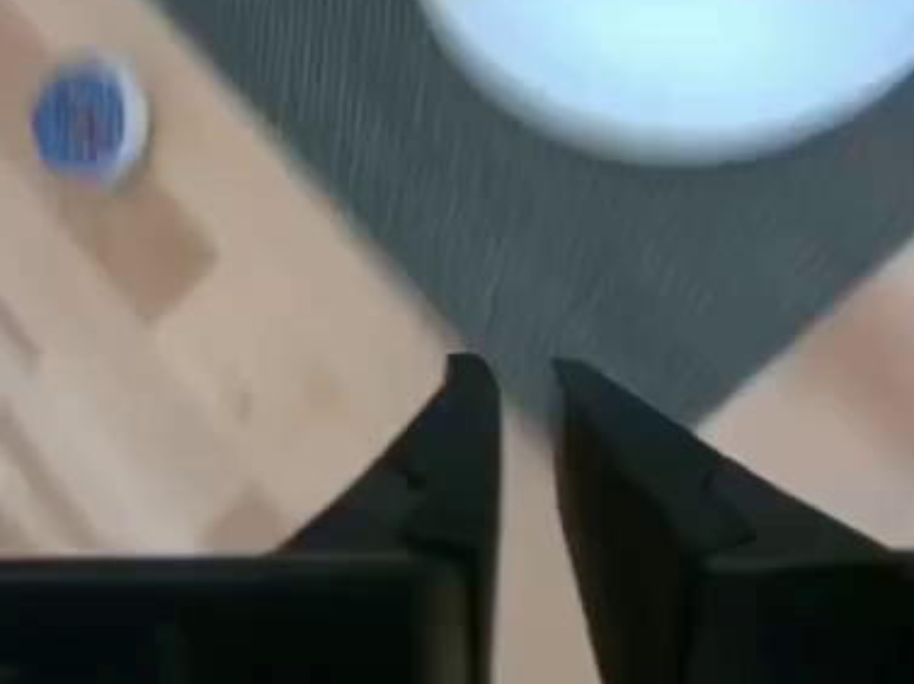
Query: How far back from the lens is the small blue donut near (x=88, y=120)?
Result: 31.0 centimeters.
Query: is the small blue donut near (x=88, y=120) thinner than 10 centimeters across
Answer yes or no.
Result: yes
